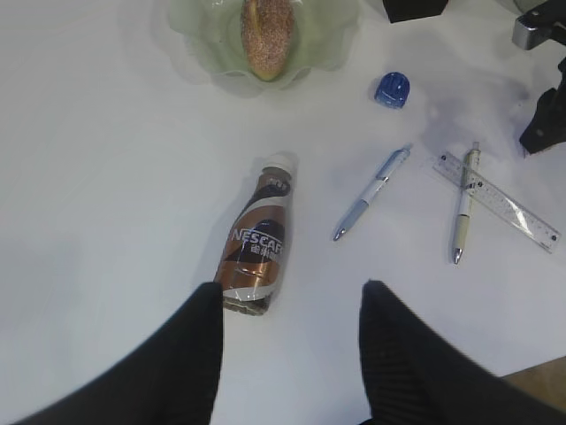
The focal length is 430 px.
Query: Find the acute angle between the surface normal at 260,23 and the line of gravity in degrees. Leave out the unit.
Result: 21
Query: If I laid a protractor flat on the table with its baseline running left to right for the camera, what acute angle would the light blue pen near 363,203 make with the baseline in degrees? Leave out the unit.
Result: 51
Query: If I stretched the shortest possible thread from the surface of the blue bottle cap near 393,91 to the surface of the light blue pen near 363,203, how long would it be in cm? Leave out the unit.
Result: 5.2
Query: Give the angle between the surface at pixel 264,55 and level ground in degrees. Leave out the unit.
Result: 43
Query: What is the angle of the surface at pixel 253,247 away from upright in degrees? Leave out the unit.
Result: 86
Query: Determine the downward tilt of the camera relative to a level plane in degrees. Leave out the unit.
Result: 73
